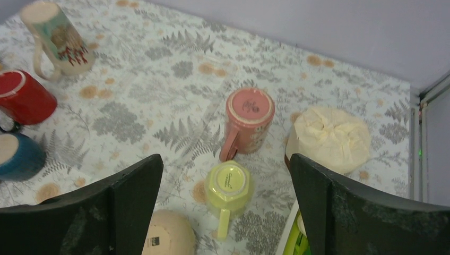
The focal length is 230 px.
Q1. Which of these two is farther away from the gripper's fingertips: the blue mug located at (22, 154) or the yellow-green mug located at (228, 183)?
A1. blue mug

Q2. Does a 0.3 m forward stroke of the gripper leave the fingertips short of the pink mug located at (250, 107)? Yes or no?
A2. No.

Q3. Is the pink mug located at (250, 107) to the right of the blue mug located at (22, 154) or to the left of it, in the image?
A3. right

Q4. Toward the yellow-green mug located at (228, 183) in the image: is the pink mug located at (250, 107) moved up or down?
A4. down

